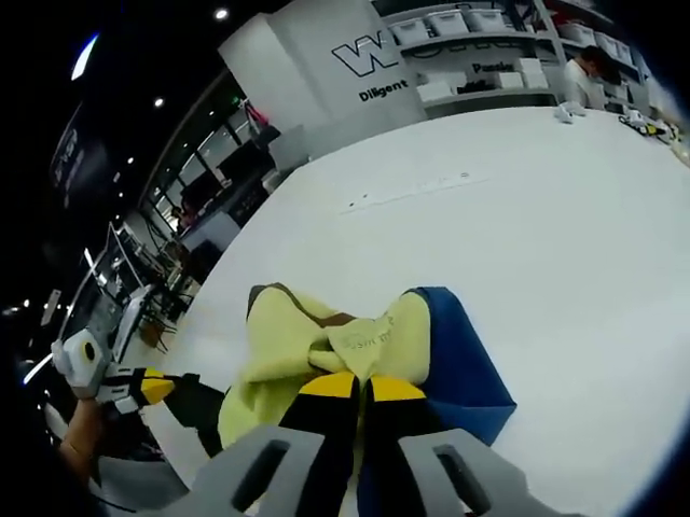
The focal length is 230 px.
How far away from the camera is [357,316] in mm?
250

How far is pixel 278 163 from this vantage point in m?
2.135

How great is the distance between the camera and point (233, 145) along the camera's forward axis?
2974 millimetres

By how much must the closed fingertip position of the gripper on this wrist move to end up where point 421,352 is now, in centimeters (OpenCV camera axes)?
(2.7, -0.4, 0.2)

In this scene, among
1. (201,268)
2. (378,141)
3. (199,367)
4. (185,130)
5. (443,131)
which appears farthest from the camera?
(185,130)

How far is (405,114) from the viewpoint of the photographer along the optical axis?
200.9cm

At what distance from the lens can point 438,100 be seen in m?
1.365

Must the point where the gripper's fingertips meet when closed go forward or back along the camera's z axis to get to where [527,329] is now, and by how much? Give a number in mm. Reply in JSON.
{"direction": "forward", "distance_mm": 26}

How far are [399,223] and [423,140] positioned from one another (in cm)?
41.5

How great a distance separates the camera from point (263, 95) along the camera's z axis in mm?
1775

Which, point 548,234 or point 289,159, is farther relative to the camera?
point 289,159

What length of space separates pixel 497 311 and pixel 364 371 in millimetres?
144

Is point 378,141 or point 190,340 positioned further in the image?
point 378,141

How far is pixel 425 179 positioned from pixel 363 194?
13.3 cm

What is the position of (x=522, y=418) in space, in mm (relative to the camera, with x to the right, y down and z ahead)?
(123, 111, 108)

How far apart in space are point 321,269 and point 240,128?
3767mm

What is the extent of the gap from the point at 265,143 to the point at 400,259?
2.503 m

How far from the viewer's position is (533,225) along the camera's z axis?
0.715ft

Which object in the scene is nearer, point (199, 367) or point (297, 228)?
point (199, 367)

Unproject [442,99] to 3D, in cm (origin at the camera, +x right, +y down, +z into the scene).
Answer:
(67.5, -136.9, 135.0)

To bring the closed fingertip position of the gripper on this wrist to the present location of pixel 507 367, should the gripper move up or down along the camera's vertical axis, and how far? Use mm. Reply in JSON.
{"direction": "down", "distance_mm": 24}

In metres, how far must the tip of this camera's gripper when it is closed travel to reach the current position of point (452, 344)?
0.056

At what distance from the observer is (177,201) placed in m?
3.904

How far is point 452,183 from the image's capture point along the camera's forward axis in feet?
1.154

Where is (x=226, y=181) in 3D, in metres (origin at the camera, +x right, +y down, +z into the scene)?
(-2.138, -1.443, 3.049)

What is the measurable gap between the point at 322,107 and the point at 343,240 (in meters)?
2.346

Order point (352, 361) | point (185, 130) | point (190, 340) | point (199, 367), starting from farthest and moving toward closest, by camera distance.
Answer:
point (185, 130), point (190, 340), point (199, 367), point (352, 361)
